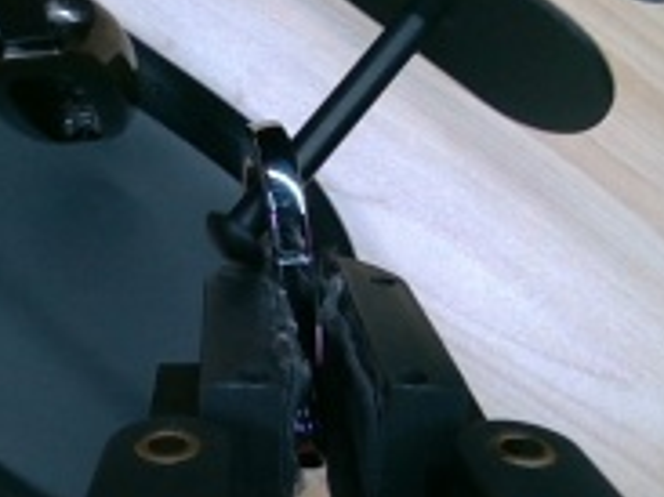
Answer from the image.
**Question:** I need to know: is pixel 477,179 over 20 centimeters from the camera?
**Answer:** Yes

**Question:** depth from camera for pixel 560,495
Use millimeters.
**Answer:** 68

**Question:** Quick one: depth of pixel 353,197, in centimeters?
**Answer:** 29.9

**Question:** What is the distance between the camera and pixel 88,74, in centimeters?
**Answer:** 18.4

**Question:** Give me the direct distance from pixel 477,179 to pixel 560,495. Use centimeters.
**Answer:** 24.8

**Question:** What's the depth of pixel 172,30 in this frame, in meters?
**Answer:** 0.298

